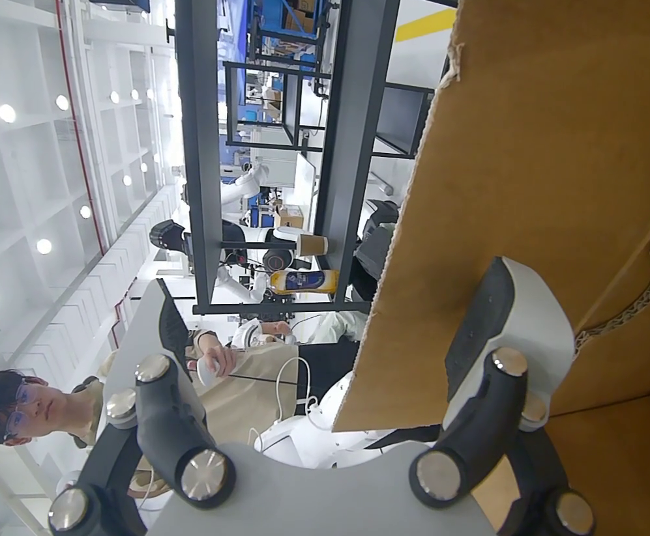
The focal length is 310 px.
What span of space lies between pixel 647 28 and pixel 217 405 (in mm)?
970

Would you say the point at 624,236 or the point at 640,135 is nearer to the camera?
the point at 640,135

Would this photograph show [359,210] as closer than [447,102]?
No

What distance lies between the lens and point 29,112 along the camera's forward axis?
3628 millimetres

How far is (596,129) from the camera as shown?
9.7cm

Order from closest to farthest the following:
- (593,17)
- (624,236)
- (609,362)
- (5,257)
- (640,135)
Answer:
1. (593,17)
2. (640,135)
3. (624,236)
4. (609,362)
5. (5,257)

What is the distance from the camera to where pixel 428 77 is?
1.701m

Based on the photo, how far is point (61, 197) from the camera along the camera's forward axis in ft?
13.964

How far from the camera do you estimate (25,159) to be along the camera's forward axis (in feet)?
11.993

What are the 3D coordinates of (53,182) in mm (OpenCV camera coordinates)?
(-3594, -1095, 4098)

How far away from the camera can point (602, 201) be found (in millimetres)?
112

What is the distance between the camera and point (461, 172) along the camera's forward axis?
0.099m

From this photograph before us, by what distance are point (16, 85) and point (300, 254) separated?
475.9 centimetres

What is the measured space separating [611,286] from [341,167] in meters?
0.721

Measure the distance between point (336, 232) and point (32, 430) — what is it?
2.956 ft

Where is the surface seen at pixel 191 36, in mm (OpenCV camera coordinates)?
(-223, -375, 494)

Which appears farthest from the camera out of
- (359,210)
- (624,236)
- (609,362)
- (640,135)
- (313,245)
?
(313,245)

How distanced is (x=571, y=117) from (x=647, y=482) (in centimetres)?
23.8

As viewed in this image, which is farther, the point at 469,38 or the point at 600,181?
the point at 600,181

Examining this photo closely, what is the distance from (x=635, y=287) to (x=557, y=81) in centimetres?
11.7

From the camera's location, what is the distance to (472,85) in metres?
0.086

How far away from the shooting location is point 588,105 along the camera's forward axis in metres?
0.093

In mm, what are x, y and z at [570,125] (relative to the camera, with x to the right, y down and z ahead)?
(81, -46, 95)
